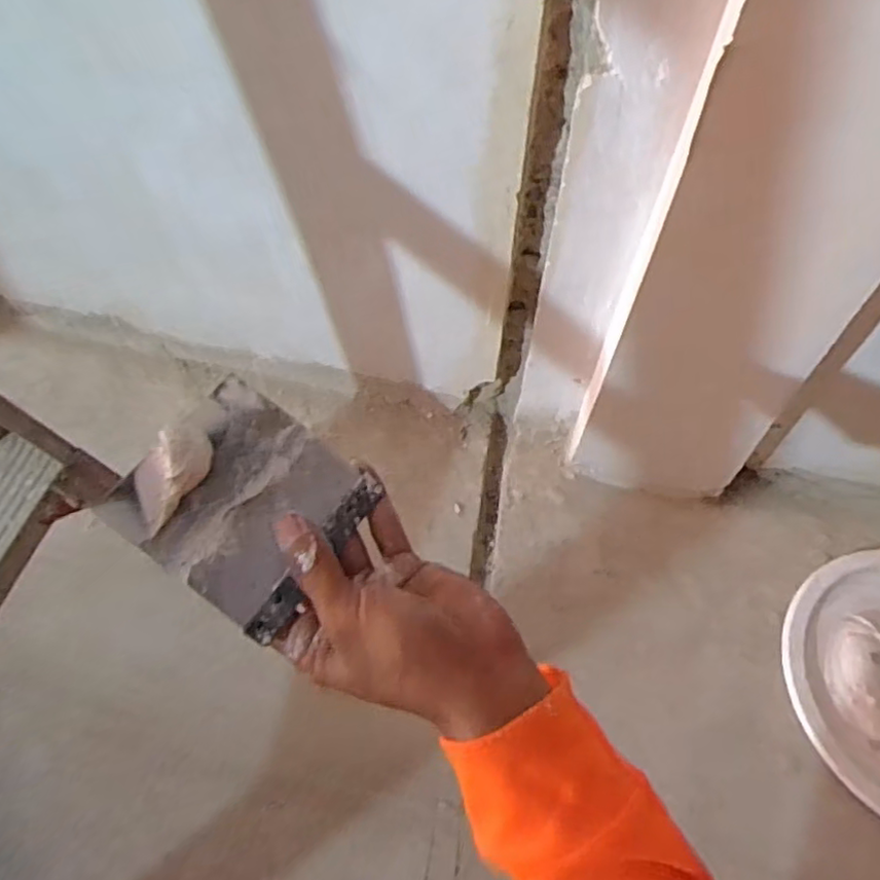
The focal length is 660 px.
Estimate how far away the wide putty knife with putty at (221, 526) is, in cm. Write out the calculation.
Edges: (118, 482), (294, 621)
Real size ≈ 11.3 cm
Size in pixels = √((294 − 118)² + (621 − 482)²) = 224 px
Distance = focal length × real size / size in pixels = 660 × 11.3 / 224 = 33.3 cm
